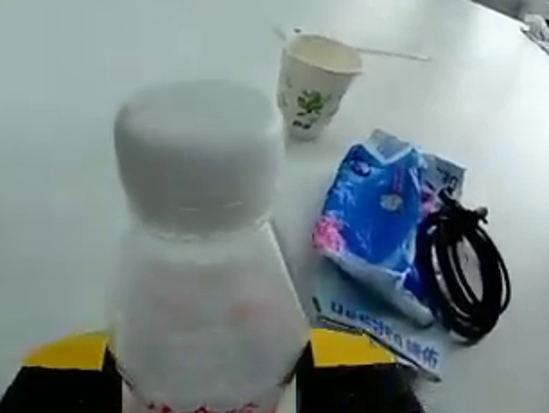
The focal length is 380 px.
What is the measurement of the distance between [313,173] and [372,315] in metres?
0.14

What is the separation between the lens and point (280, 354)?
9.1 centimetres

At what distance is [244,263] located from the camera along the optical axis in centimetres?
7.3

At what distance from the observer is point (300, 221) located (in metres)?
0.29

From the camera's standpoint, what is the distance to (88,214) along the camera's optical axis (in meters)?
0.24

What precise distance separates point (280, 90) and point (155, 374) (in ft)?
0.92

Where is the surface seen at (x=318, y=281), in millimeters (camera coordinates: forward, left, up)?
(242, -29, -48)

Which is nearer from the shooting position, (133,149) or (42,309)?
(133,149)

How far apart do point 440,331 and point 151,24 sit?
18.46 inches

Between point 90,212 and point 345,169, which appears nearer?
point 90,212

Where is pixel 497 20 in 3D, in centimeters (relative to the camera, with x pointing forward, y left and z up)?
(109.1, -85.5, 63.3)

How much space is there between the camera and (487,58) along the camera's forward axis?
2.316ft

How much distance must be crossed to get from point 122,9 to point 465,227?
1.630ft

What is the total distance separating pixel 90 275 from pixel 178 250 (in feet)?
0.58

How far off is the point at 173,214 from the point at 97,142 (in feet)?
0.85

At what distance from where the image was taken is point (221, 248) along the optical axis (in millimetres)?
70

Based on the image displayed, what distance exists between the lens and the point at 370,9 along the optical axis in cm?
67.5

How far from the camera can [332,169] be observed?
33.3 centimetres

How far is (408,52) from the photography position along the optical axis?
1.866ft

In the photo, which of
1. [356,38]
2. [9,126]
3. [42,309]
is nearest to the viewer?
[42,309]

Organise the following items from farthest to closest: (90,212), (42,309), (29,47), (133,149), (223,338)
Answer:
(29,47), (90,212), (42,309), (223,338), (133,149)

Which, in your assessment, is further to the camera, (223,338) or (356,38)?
(356,38)

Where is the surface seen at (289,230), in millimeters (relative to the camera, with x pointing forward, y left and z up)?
(279, -11, -18)
